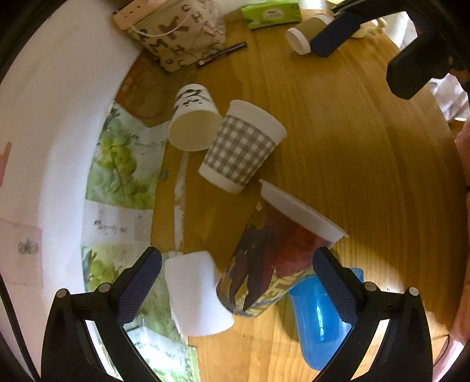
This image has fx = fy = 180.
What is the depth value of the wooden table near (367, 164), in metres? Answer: Roughly 0.166 m
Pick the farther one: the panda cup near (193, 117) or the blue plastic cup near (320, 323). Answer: The panda cup
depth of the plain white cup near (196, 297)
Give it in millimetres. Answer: Roughly 157 mm
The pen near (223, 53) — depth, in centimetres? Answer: Roughly 27.7 cm
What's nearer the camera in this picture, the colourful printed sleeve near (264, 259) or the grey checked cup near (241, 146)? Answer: The colourful printed sleeve
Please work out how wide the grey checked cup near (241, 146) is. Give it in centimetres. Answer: Roughly 5.6 cm
